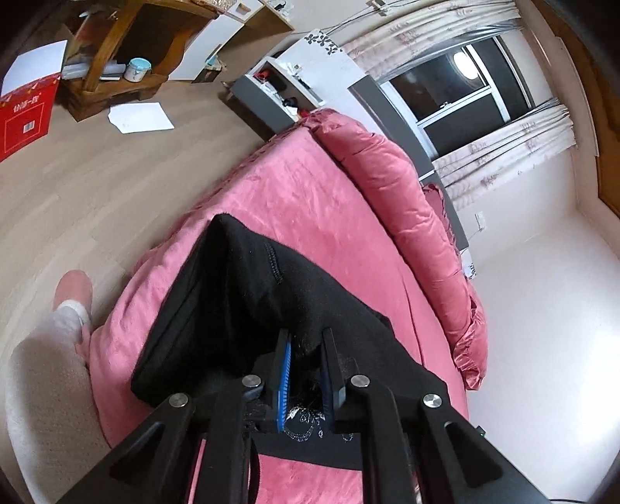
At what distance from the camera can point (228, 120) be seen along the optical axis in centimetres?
123.6

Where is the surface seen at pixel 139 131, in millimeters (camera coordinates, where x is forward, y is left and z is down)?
(688, 690, -582)

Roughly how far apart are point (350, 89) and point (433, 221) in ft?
4.21

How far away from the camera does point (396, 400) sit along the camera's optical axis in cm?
6.6

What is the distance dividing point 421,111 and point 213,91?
66.77 inches

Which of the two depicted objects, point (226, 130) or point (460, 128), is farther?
point (460, 128)

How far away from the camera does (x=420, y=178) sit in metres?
1.73

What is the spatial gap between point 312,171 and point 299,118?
1153 mm

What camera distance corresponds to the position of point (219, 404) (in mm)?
61

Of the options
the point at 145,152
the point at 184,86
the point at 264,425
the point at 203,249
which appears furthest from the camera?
the point at 184,86

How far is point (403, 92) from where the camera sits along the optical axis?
1472 millimetres

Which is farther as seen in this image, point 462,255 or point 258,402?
point 462,255

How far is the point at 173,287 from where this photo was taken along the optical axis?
0.18 m

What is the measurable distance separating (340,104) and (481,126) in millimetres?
1334

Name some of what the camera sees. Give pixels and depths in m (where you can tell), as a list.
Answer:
- wooden floor (97, 175)
- red box (23, 120)
- window (465, 89)
- wooden shelf (127, 50)
- pink bed (310, 193): 0.461 m
- rolled pink quilt (407, 209): 0.730 m

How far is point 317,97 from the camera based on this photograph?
4.591 ft

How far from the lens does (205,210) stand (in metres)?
0.27

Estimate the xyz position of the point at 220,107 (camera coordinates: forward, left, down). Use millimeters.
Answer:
(1224, 555, -1073)
